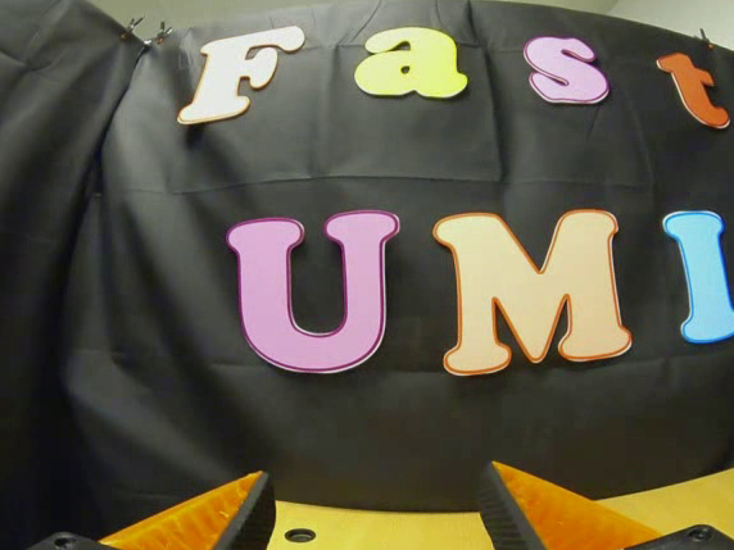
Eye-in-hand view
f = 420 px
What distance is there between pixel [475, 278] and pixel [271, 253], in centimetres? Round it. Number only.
37
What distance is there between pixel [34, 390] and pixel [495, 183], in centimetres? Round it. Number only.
102
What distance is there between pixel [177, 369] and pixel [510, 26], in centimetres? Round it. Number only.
119
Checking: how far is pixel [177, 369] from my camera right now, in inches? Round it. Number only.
29
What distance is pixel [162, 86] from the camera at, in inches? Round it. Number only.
36
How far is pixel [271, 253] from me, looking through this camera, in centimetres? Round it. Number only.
74
